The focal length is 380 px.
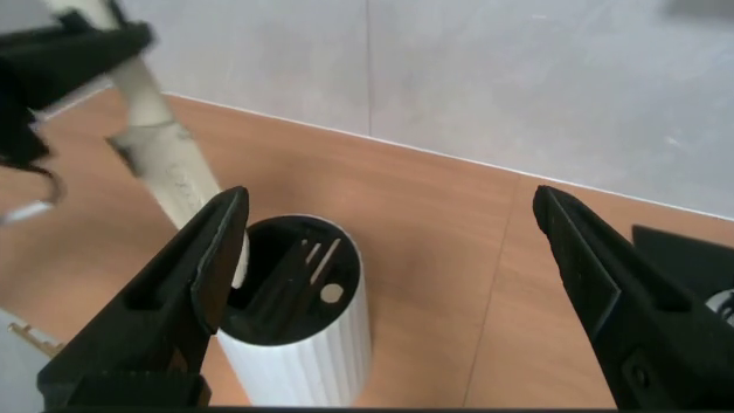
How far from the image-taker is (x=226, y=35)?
802 millimetres

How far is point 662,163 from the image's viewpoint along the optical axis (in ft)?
1.943

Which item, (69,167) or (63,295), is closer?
(63,295)

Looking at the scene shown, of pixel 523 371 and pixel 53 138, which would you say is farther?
pixel 53 138

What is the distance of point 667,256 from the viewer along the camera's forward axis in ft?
1.947

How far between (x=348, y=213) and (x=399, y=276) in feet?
0.550

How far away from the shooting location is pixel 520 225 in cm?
65.5

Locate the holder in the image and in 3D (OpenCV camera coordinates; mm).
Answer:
[304,311], at (-53, 90, 324)

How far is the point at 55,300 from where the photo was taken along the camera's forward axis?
582 mm

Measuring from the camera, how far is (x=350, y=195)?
732 millimetres

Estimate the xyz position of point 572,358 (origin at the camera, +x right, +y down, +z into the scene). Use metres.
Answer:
(0.262, 0.194, 0.485)

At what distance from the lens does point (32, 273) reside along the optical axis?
2.051 feet

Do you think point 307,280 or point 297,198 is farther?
point 297,198

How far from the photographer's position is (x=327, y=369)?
0.338m

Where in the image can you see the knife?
(163, 153)

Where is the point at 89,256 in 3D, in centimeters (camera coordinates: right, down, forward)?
(-47.4, 8.6, 64.6)

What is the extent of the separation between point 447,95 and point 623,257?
62.3cm

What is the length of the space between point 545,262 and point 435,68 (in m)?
0.367

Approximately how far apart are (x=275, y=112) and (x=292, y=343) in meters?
0.684
